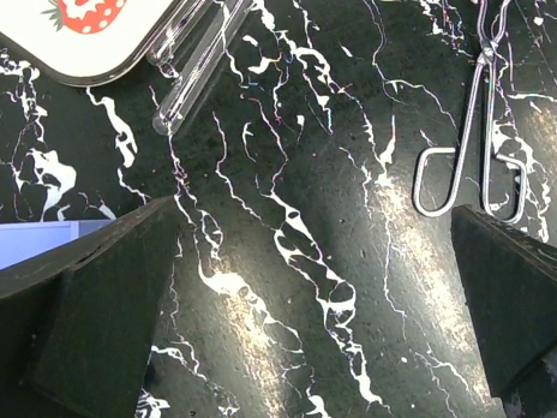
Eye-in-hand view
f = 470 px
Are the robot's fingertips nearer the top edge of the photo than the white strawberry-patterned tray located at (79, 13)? nope
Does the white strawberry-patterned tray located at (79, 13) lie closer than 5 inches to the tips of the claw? nope
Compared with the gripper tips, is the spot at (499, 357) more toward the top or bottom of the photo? bottom
